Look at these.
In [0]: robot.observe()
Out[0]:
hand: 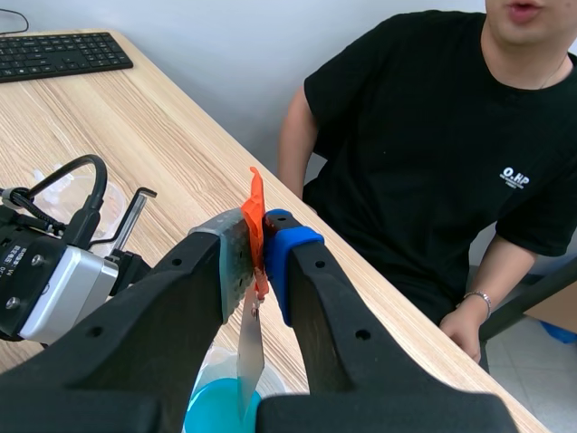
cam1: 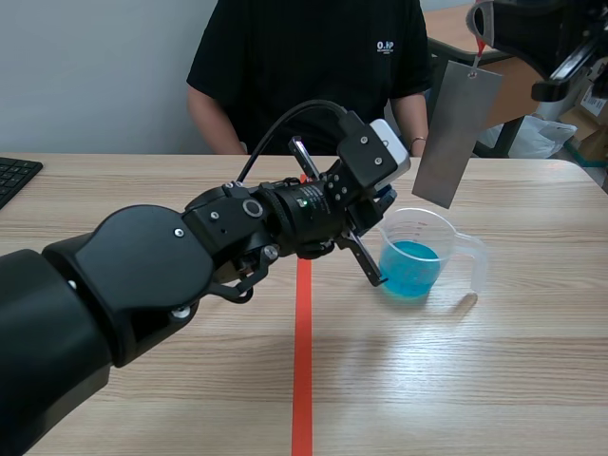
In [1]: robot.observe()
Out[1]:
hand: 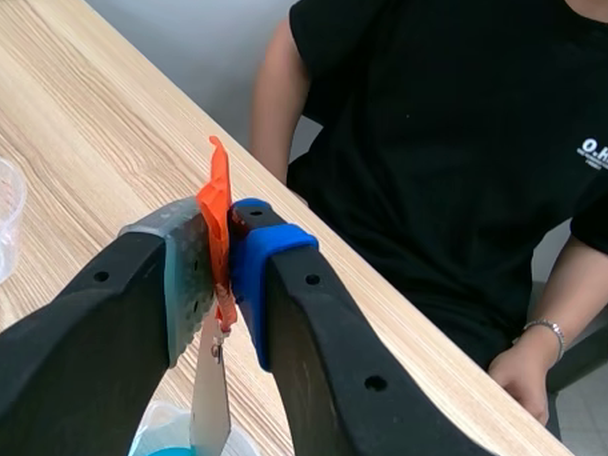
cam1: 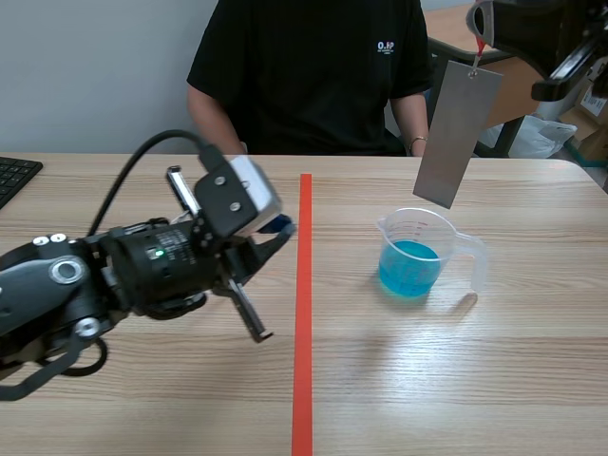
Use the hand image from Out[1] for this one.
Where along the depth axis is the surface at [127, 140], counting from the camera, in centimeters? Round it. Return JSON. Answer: {"value_cm": 56}
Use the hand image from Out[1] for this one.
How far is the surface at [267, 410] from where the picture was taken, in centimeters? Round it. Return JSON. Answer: {"value_cm": 43}
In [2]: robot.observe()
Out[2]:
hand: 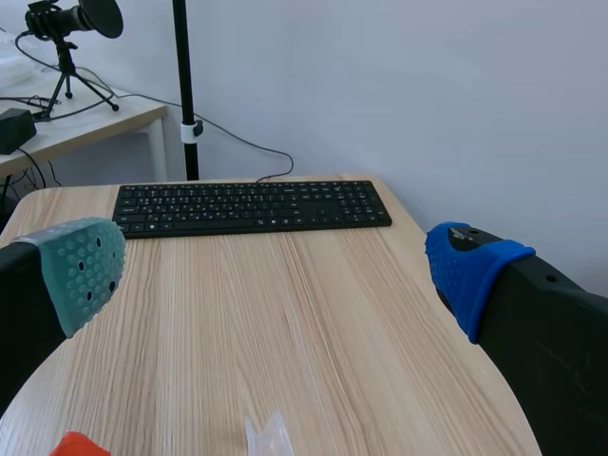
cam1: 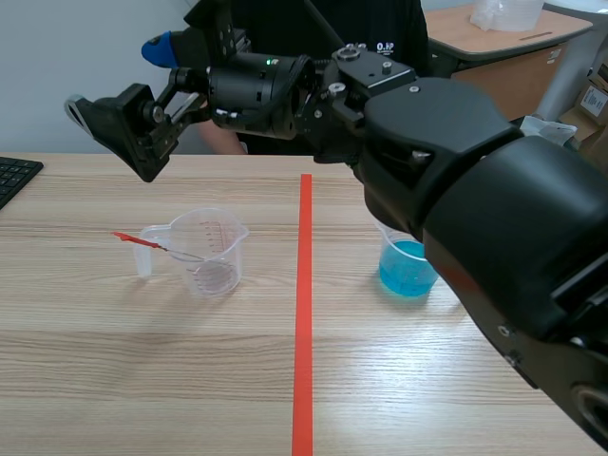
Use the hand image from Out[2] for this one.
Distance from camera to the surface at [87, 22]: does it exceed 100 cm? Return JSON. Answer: {"value": false}
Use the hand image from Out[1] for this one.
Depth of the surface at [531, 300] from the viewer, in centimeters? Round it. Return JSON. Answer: {"value_cm": 85}
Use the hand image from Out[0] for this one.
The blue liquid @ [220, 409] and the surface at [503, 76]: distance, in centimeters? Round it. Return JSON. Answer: {"value_cm": 61}
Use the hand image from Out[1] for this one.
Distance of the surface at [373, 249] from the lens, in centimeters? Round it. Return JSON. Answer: {"value_cm": 73}
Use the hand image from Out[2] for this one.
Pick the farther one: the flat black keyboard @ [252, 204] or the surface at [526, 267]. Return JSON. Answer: {"value": "flat black keyboard @ [252, 204]"}
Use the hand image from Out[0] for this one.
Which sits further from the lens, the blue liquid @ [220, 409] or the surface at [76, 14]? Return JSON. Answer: {"value": "surface at [76, 14]"}
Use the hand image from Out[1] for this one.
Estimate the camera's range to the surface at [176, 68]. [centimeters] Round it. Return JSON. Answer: {"value_cm": 95}
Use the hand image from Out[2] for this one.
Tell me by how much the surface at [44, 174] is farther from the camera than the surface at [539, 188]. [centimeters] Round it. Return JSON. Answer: {"value_cm": 29}
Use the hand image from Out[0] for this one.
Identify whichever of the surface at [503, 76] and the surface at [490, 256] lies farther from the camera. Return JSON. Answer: {"value": "surface at [490, 256]"}
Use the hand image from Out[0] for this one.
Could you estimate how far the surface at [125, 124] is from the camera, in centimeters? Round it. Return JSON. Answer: {"value_cm": 60}
